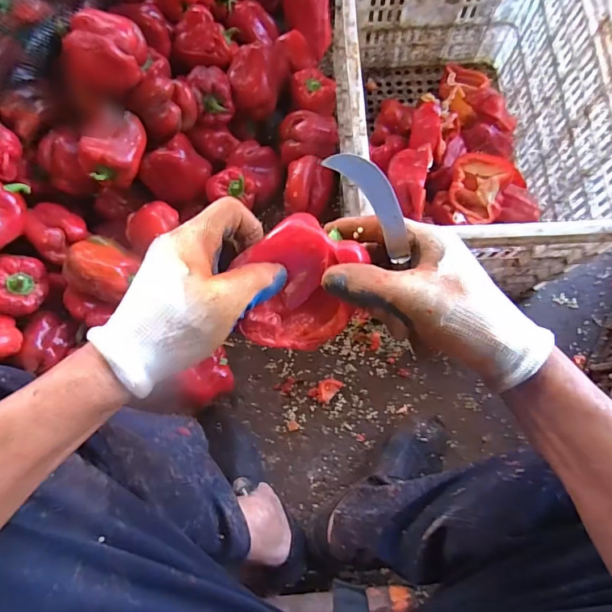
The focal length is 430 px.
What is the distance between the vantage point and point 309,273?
0.317 m

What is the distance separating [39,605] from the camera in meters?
0.309

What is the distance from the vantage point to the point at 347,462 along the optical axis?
68.6cm

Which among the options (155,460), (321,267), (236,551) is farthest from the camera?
(236,551)

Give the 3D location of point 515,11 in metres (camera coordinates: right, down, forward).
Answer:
(0.352, -0.496, 0.730)

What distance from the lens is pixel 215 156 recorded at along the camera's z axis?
75.0 cm

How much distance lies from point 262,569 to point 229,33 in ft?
2.970

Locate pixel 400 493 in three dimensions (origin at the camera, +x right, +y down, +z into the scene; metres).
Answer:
(0.117, 0.235, 0.536)

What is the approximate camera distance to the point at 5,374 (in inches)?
12.79

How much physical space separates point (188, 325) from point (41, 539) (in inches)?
8.00

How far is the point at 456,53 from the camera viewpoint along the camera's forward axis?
0.812 metres

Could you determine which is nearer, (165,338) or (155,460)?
(165,338)

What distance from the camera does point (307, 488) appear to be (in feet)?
2.188

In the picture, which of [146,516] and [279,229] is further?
[146,516]

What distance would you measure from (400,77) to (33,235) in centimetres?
71.4

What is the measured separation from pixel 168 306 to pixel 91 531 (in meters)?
0.207

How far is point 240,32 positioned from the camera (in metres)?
0.806

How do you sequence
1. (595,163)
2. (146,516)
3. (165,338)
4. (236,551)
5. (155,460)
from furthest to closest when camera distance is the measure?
(595,163) → (236,551) → (155,460) → (146,516) → (165,338)

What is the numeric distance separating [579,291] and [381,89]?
1.723 feet

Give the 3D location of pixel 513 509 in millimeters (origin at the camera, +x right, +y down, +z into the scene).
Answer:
(197, 194, 407)

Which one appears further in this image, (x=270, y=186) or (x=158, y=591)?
(x=270, y=186)

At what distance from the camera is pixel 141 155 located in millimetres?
647

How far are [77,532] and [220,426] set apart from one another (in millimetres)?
337
